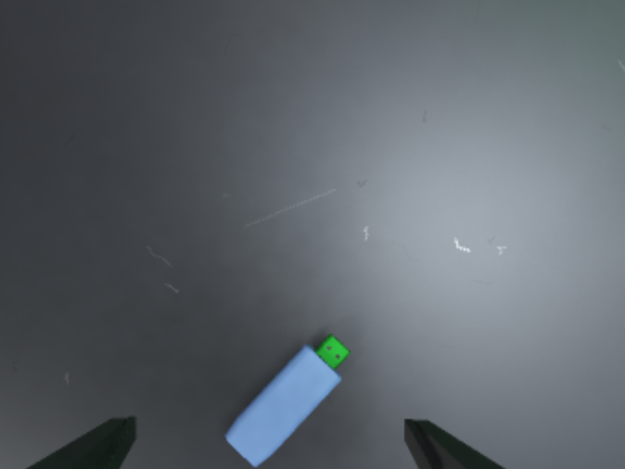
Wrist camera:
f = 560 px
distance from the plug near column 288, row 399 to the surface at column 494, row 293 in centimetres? 6.8 centimeters.
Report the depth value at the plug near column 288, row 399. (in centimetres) 16.6 centimeters.
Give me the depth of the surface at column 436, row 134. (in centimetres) 17.0 centimeters.
